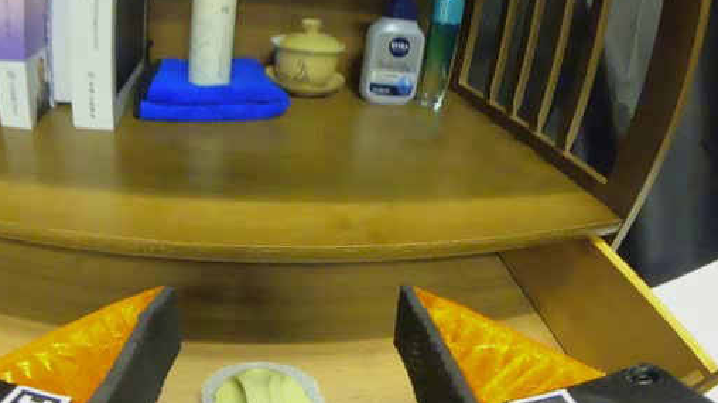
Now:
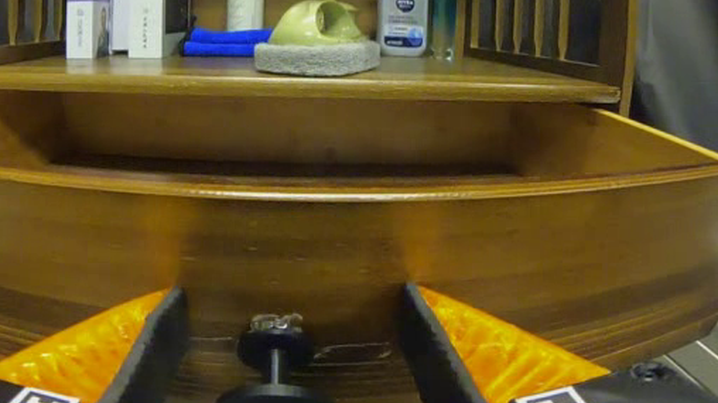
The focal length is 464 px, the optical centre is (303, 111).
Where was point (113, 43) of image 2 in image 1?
[56, 94]
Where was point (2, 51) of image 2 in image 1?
out of view
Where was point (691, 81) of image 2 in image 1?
hidden
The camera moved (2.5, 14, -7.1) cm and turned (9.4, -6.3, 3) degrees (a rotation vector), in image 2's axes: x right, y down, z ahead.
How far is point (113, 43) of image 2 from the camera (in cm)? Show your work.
Match in image 1: (56, 94)
Lens distortion: too large to triangulate
Estimated depth ≈ 46.1 cm
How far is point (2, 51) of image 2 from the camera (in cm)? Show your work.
Match in image 1: out of view, so can't triangulate
Estimated depth ≈ 35.2 cm
